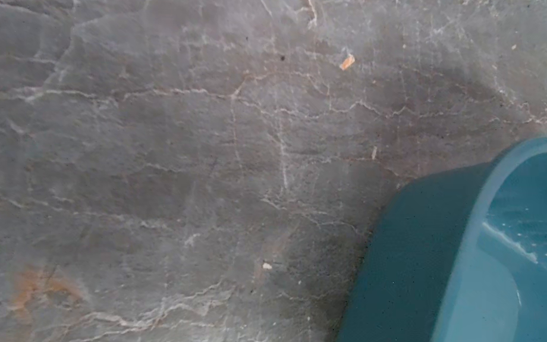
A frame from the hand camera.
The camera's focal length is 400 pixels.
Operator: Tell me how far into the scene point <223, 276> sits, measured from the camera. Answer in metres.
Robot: 0.148 m.
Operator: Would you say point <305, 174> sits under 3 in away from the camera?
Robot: No.
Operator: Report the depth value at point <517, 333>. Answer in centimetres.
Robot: 20.9 cm.
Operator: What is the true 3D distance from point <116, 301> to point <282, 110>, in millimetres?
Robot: 88 mm.
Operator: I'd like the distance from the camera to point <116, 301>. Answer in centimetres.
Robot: 13.3 cm.
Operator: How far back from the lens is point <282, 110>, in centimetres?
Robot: 16.3 cm.
